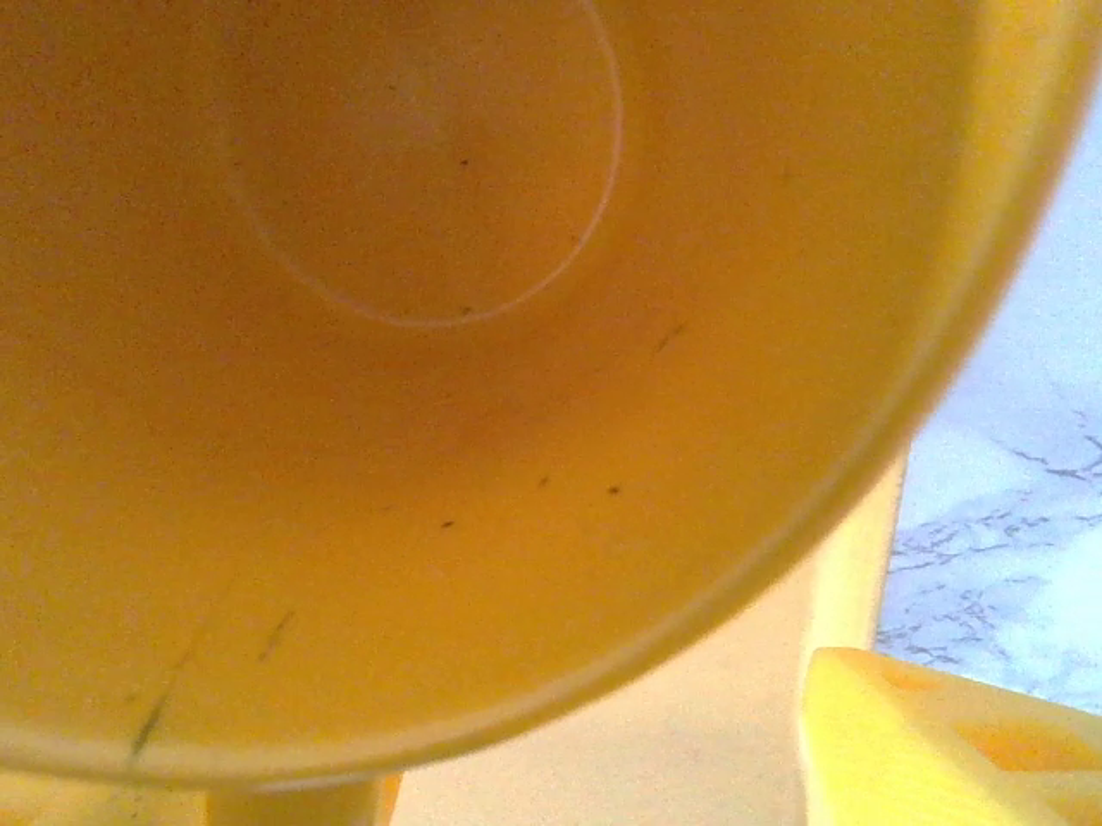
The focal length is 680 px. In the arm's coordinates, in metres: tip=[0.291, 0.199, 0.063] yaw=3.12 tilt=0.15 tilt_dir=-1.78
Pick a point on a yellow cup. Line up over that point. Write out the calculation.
Yellow cup: pixel (457, 339)
Going straight down, the gripper lands at: (549, 532)
Gap right in the picture ~ -0.016 m
Gap up in the picture ~ 0.041 m
Picture right, in the arm's axes = (cos(yaw), sin(yaw)) = (cos(3.12), sin(3.12)) = (-1.000, 0.022)
Picture up, in the arm's axes = (-sin(yaw), cos(yaw)) = (-0.022, -1.000)
Move = gap right * picture right + gap up * picture up = -0.016 * (-1.000, 0.022) + 0.041 * (-0.022, -1.000) = (0.015, -0.041) m
Goal = tip + move = (0.291, 0.199) + (0.015, -0.041) = (0.306, 0.158) m
Length of the move = sqrt(0.015**2 + (-0.041)**2) = 0.044 m
Lined up already (within 0.02 m)? 0.044 >= 0.02, so no
